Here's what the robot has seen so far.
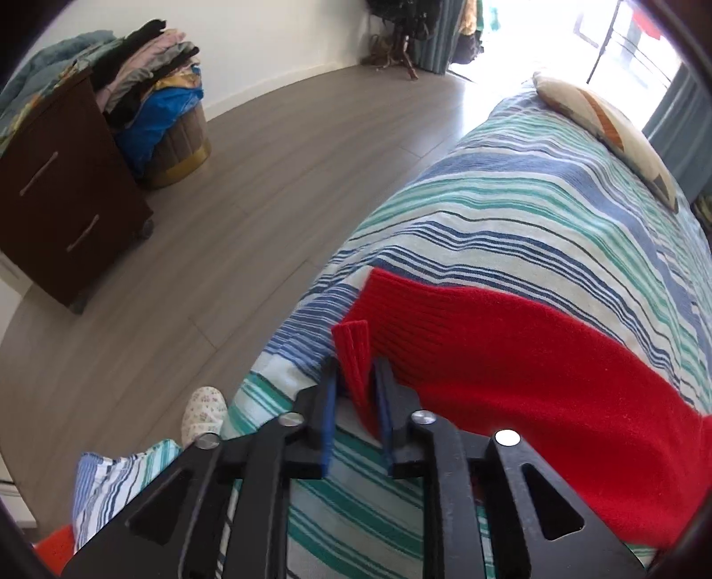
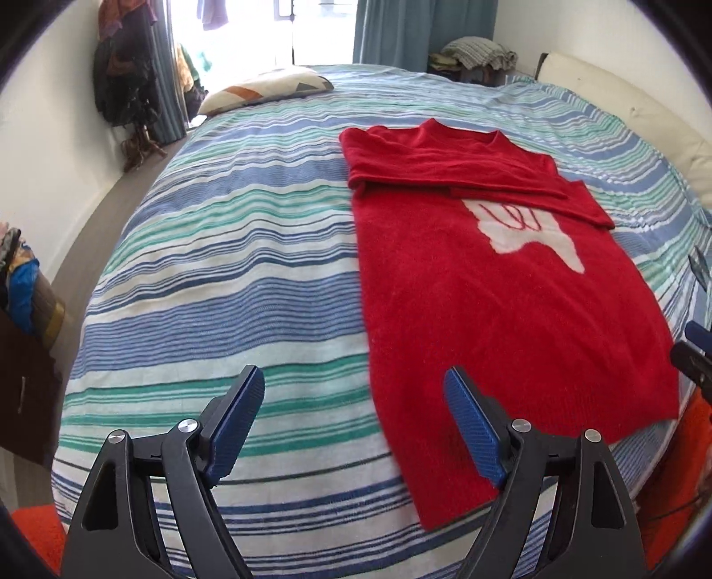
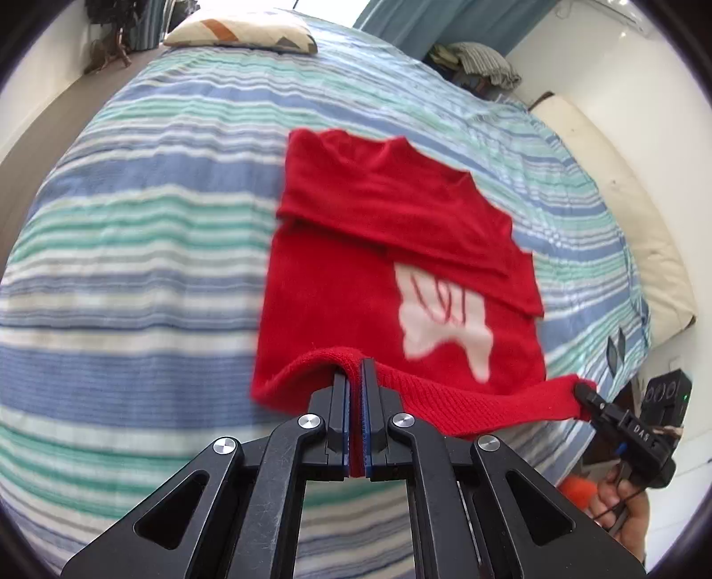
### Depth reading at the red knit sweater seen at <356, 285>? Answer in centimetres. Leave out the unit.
23.1

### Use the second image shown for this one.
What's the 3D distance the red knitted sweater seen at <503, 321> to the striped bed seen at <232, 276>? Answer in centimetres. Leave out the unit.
19.7

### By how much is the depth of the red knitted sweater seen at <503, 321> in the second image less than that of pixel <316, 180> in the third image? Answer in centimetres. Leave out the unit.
9.5

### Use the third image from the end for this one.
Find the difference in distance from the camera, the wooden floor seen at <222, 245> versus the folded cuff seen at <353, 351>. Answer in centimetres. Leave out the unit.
54.5

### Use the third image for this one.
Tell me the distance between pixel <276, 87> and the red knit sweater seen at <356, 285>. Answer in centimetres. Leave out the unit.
37.7

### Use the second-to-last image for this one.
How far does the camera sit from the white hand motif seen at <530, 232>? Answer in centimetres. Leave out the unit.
22.5

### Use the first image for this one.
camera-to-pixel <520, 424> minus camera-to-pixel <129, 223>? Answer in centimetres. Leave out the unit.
-45.7

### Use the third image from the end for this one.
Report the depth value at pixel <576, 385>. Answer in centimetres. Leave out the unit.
7.8

